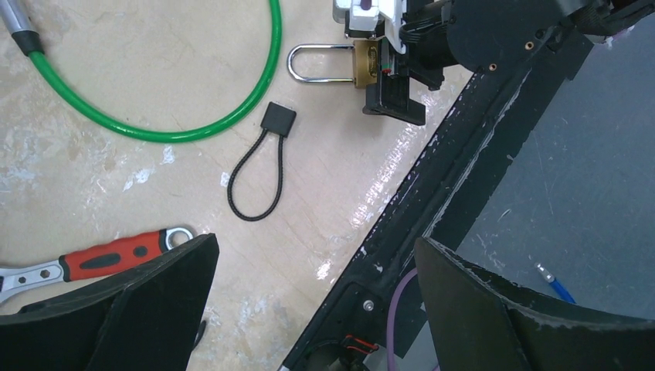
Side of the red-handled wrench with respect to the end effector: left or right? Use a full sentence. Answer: To center on the red-handled wrench, the arm must translate left.
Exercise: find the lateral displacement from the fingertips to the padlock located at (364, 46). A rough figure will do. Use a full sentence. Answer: The lateral move that lines the hand up with the padlock located at (364, 46) is 0.04 m to the right.
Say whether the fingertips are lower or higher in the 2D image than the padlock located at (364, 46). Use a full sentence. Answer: In the 2D image, the fingertips appear lower than the padlock located at (364, 46).
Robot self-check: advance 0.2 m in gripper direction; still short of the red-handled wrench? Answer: No
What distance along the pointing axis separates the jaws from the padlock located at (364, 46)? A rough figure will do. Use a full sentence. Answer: The padlock located at (364, 46) lies ahead of the gripper tips, along the gripper axis, by 0.28 m.
